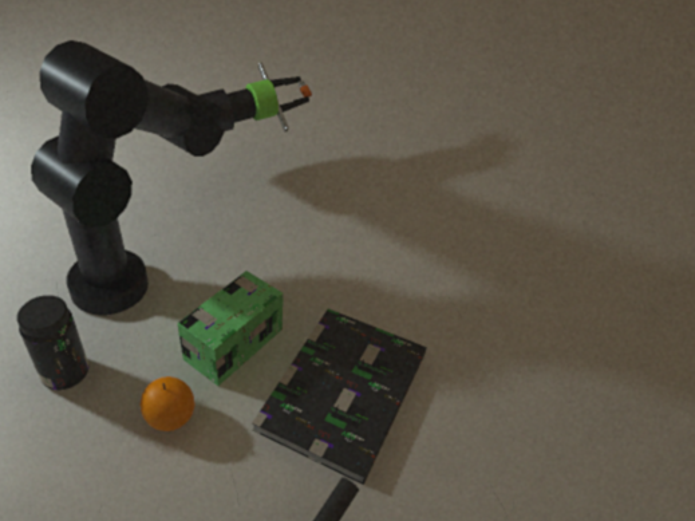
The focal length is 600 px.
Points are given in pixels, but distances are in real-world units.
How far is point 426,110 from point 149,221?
66.2 cm

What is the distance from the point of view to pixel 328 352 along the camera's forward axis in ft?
2.632

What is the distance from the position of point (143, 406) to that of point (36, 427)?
144 millimetres

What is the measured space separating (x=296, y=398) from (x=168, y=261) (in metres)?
0.331

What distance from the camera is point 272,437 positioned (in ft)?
2.345

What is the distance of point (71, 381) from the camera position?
0.726 meters

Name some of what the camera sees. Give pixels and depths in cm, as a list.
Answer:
- book (342, 394): 75.6 cm
- box (230, 327): 74.2 cm

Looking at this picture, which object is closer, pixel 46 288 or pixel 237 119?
pixel 46 288

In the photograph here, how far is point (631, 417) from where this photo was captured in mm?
796

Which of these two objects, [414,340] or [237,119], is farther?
[237,119]

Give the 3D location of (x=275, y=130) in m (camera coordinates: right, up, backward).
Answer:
(-0.151, 0.266, -1.237)

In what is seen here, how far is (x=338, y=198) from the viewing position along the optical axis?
42.61 inches

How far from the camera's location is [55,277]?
0.877 m

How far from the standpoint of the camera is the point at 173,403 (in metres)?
0.676

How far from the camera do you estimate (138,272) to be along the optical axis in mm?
853

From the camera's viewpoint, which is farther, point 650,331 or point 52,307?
point 650,331

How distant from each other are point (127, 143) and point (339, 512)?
2.810 feet

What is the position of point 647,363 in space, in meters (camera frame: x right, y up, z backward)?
(0.400, -0.140, -0.865)
